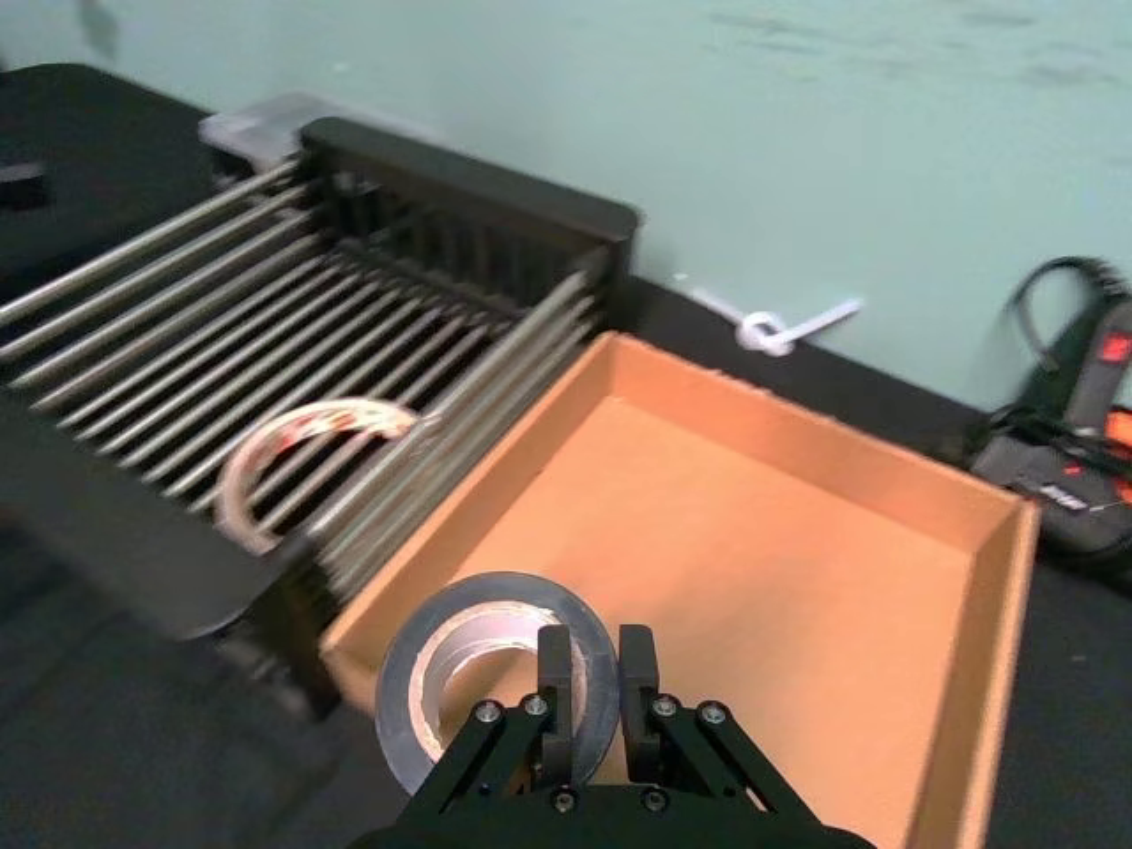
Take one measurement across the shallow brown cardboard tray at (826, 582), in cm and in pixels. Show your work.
Physical span ≈ 20.6 cm
Edges: (440, 509), (1015, 660)
Span in pixels = √((1015 − 440)² + (660 − 509)²) = 594 px
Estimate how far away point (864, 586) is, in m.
0.293
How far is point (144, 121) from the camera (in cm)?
61.1
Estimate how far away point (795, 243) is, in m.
0.373
